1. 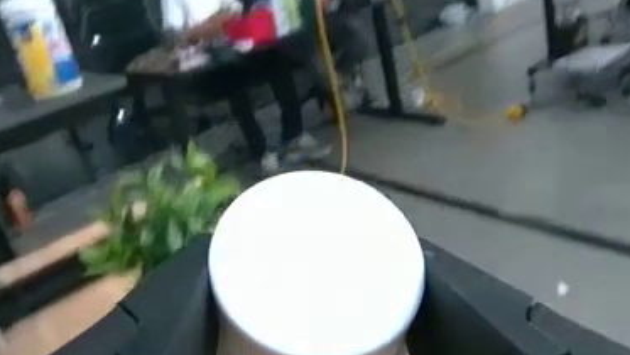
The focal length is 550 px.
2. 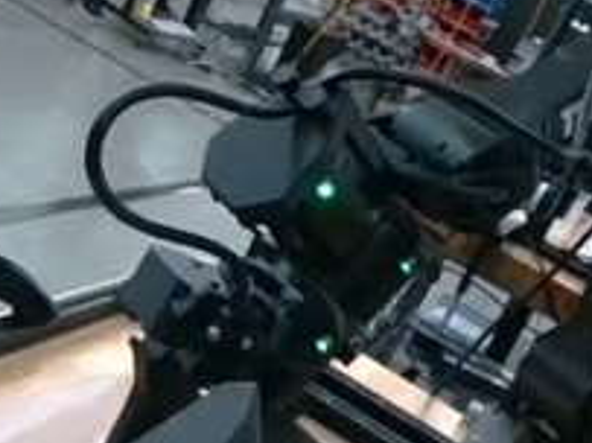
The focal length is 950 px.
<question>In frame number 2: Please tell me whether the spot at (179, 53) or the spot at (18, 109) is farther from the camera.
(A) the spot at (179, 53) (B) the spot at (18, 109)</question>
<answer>A</answer>
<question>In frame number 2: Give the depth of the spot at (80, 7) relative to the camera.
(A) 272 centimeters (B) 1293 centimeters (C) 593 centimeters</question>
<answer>C</answer>
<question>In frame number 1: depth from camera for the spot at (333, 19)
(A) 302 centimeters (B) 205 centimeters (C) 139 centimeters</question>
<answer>A</answer>
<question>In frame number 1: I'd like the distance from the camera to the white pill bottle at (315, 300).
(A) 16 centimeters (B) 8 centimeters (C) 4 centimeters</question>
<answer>B</answer>
